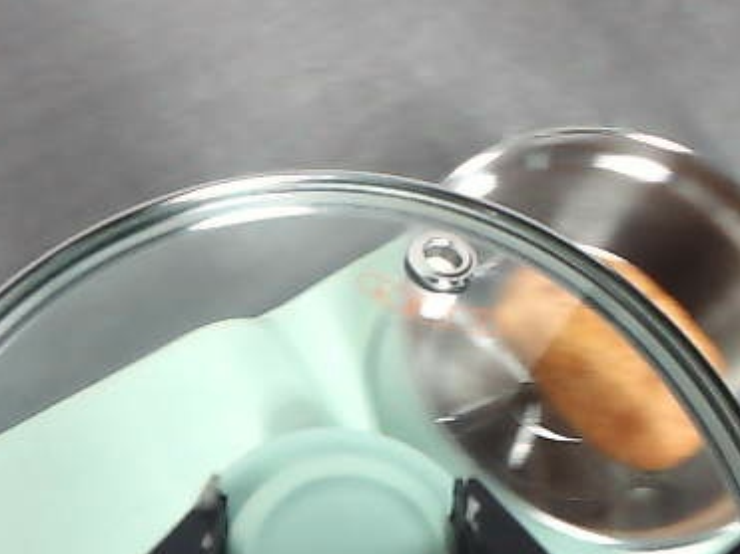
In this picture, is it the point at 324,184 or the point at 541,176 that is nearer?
the point at 324,184

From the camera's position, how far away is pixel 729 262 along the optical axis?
34.7 cm

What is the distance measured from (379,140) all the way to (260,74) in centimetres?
7.8

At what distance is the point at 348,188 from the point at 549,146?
189 mm

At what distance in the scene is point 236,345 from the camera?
35.9cm

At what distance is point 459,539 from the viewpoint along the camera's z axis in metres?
0.110

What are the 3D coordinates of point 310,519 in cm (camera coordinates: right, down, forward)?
(-0.7, 2.9, 10.9)

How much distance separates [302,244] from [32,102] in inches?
6.77

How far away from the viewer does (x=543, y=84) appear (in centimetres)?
53.0

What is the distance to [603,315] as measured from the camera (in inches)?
6.91

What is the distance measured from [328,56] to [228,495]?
0.432 metres

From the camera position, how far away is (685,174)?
13.88 inches

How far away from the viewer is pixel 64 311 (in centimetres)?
16.3

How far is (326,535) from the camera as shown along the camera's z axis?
108mm

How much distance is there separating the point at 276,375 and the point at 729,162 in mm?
311

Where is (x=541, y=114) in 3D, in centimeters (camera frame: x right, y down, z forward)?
(9.7, -9.2, 52.1)

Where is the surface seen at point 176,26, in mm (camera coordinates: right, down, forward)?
(-110, -142, 517)

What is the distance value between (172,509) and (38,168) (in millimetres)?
225

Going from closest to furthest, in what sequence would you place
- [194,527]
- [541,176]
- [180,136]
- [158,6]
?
[194,527] → [541,176] → [180,136] → [158,6]

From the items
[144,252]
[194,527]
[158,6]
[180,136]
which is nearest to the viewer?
[194,527]

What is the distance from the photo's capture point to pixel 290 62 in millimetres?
515

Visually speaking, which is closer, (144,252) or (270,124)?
(144,252)

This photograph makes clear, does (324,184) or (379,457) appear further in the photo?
(324,184)
